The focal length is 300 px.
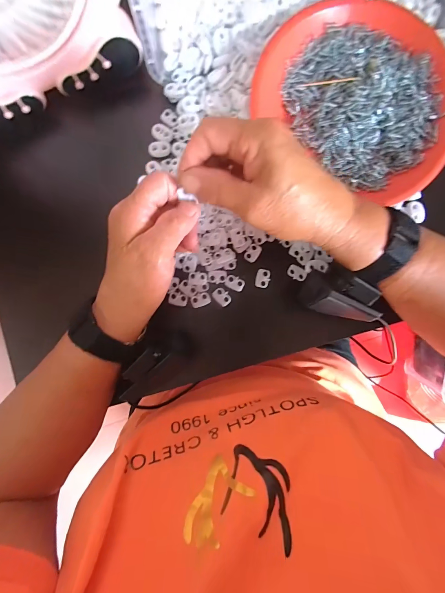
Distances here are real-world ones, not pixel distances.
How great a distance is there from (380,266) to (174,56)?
0.283m

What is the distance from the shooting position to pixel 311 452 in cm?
20.8

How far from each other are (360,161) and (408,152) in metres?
0.048

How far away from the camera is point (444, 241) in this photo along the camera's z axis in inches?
9.19

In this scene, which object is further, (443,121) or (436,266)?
(443,121)

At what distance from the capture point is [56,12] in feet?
0.823

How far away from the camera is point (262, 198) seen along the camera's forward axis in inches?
7.93

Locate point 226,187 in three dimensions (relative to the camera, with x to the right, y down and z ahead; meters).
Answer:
(0.003, -0.076, 0.211)

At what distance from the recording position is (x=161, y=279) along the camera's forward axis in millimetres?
220

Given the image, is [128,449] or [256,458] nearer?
[256,458]

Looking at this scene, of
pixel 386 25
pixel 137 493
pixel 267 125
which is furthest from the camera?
pixel 386 25

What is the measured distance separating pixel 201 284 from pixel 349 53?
26.7 centimetres

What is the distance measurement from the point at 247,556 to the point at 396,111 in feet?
1.253

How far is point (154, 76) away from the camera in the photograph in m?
0.303

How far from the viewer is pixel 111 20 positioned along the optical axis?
0.898 ft

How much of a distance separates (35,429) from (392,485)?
27.1 centimetres

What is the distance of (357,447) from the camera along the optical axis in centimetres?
20.9

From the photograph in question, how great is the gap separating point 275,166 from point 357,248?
0.085 metres

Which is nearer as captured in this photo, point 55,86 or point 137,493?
point 137,493

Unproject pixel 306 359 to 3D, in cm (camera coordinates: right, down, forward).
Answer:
(11.0, 8.3, 39.7)

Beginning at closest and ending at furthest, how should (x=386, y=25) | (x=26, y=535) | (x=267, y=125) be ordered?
(x=267, y=125), (x=26, y=535), (x=386, y=25)

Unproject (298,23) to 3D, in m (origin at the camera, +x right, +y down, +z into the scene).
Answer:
(0.069, -0.250, 0.276)

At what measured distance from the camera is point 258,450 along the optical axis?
0.214m
